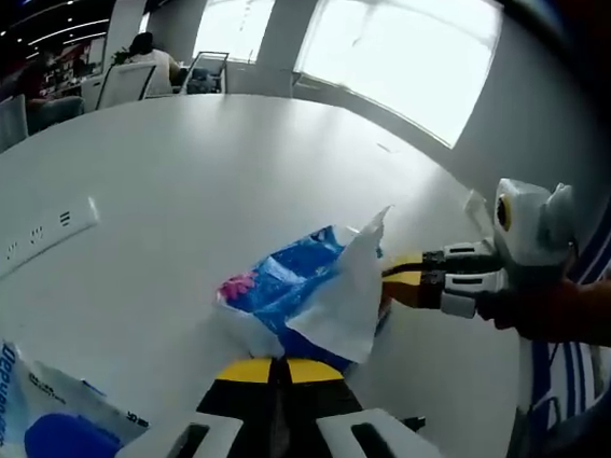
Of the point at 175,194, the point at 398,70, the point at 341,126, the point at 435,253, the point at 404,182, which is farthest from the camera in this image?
the point at 398,70

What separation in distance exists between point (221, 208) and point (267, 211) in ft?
0.17

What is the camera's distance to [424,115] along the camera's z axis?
149.8 centimetres

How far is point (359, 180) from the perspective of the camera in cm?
37.4

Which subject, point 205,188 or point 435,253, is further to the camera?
point 205,188

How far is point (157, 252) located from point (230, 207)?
3.65 inches

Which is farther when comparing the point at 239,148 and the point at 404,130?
the point at 404,130

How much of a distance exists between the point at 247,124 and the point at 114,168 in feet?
0.94

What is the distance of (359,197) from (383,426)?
307mm

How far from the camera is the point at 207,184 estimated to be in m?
0.26

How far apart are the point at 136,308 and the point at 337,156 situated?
1.327 feet

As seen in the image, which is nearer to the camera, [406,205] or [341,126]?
[406,205]

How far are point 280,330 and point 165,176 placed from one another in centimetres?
25.2

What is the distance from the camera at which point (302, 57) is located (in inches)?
77.22

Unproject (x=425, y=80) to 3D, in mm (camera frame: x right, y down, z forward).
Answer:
(954, -1192, 1335)

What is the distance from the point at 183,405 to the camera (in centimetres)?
9.4

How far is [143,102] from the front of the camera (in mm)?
497

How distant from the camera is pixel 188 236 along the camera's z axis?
19.2cm

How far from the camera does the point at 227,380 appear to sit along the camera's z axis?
73 millimetres

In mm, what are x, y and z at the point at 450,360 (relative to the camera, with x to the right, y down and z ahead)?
(153, 129, 170)

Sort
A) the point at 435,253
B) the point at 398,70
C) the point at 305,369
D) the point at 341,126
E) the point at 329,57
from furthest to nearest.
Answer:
the point at 329,57 > the point at 398,70 > the point at 341,126 > the point at 435,253 > the point at 305,369

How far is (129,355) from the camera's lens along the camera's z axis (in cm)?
10.3

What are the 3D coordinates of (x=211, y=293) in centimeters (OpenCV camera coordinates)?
(-7.2, 4.9, 16.0)
